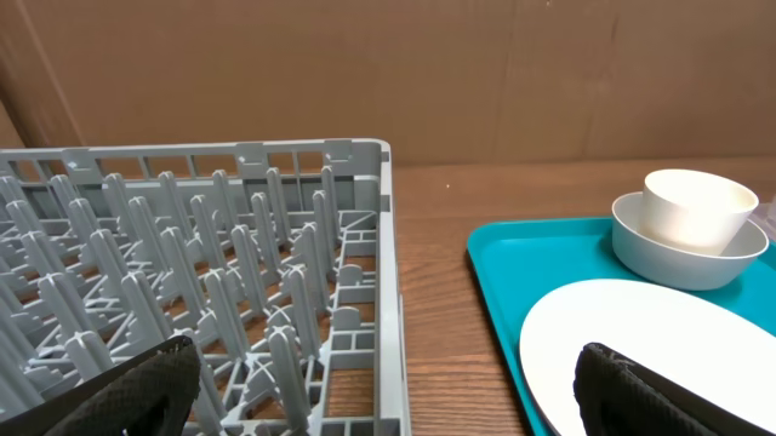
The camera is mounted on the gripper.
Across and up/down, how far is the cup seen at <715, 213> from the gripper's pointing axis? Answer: Right by 25.2 cm, down by 5.6 cm
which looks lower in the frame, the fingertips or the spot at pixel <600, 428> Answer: The spot at pixel <600, 428>
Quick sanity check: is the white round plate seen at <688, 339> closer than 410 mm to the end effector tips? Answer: Yes
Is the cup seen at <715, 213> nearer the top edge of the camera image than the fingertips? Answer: Yes
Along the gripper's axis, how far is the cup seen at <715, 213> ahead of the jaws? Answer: 20.1 cm
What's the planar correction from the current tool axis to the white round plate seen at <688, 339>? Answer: Right by 22.3 cm, down by 13.6 cm
